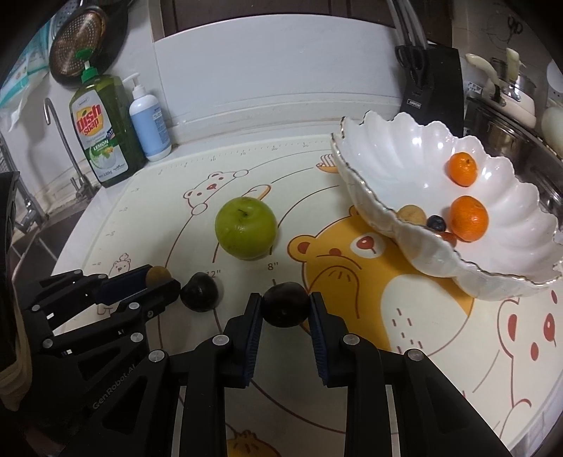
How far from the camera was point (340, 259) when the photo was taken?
6.77 inches

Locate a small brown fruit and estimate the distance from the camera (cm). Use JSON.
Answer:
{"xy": [411, 214], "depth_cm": 15.8}

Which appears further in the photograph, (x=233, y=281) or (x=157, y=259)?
(x=157, y=259)

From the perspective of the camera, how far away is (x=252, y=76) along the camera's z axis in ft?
1.086

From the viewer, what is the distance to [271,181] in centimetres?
25.4

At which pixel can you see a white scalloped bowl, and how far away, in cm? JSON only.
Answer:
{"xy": [394, 165], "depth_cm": 24.5}

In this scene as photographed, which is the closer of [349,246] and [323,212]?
[349,246]

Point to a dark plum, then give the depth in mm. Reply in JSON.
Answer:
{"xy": [286, 308], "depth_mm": 108}

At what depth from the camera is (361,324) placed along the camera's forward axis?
0.134 meters

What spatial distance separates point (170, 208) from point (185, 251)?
8.4 centimetres

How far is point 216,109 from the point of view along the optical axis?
14.50 inches

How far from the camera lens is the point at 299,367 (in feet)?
0.391

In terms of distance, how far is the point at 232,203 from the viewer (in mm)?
159

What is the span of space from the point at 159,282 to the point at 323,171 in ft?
0.735

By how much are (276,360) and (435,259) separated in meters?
0.113

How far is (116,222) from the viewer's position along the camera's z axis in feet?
0.773

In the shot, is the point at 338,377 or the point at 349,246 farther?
the point at 349,246

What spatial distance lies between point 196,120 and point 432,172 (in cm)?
43.7

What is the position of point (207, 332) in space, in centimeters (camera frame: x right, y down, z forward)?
(-5.5, 6.4, 13.8)

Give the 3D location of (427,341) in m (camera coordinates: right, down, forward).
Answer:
(0.101, 0.070, 0.117)

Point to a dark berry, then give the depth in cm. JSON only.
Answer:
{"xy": [436, 222], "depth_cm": 16.1}

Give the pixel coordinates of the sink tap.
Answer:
[63, 141]
